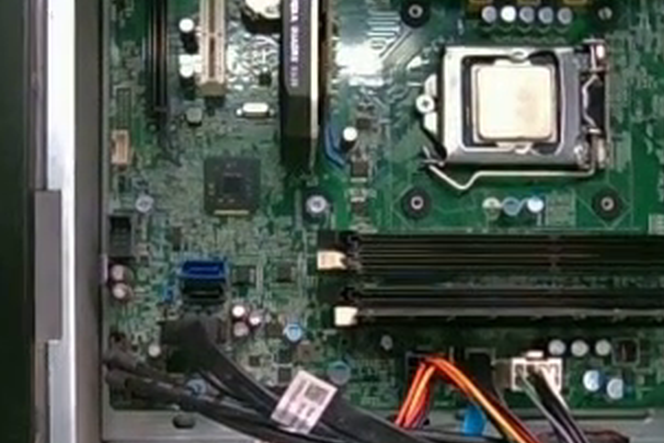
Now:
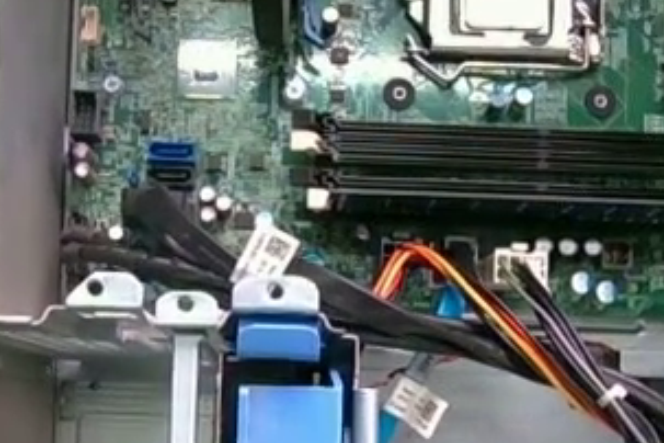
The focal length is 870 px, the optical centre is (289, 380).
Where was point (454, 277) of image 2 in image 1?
[476, 396]
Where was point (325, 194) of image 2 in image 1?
[352, 311]
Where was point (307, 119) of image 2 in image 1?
[332, 239]
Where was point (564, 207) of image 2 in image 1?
[575, 317]
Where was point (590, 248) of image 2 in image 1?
[600, 349]
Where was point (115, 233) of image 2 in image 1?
[153, 350]
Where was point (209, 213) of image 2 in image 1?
[241, 329]
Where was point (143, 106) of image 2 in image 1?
[174, 223]
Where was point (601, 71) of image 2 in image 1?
[607, 175]
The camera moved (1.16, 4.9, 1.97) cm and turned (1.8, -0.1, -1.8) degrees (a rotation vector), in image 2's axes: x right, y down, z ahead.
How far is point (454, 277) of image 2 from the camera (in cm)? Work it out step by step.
In image 1: (476, 396)
Lens distortion: small
With the camera's turn undone = (476, 396) rotated by (-1.8, 0.1, 1.8) degrees = (477, 429)
Disparity in y = 429 − 277 = 152 px
Pixels from centre = 429 − 380 = 49 px
Depth = (focal length × move down − pixels from centre × move ahead) ÷ disparity = (870 × 4.9 − 49 × 1.97) ÷ 152 = (4263 − 96.53) ÷ 152 = 4166.47 ÷ 152 = 27.4 cm
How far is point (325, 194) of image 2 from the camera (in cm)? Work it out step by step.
In image 1: (352, 311)
Lens distortion: small
With the camera's turn undone = (352, 311) rotated by (-1.8, 0.1, 1.8) degrees = (355, 340)
Disparity in y = 340 − 194 = 146 px
Pixels from centre = 340 − 380 = -40 px
Depth = (focal length × move down − pixels from centre × move ahead) ÷ disparity = (870 × 4.9 − (-40) × 1.97) ÷ 146 = (4263 − (-78.8)) ÷ 146 = 4341.8 ÷ 146 = 29.7 cm
